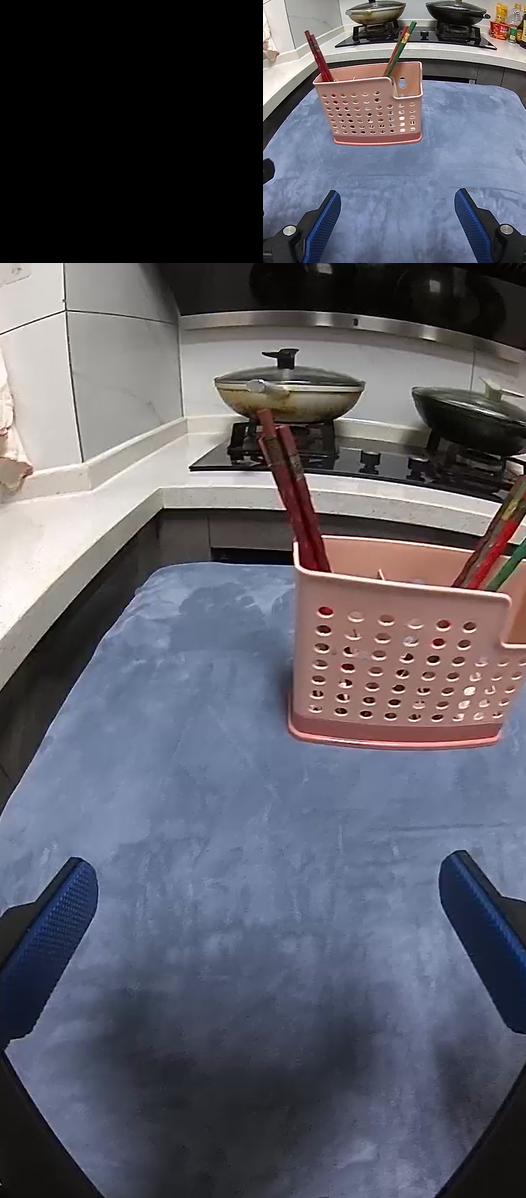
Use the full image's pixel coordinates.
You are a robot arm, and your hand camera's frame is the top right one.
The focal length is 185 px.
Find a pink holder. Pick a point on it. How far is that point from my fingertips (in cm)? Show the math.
Where the fingertips would meet: pixel (399, 196), depth ~ 12.9 cm
Pink holder: pixel (371, 107), depth ~ 30.5 cm
Forward = object depth - fingertip depth = 30.5 - 12.9 = 17.6 cm
Right of the fingertips ~ -4.6 cm
Down from the fingertips ~ -10.2 cm
Straight-line distance = sqrt(forward**2 + right**2 + down**2) = sqrt(17.6**2 + (-4.6)**2 + (-10.2)**2) = 20.9 cm
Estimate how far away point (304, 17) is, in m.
0.673
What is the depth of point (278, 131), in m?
0.433
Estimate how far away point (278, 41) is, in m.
0.646
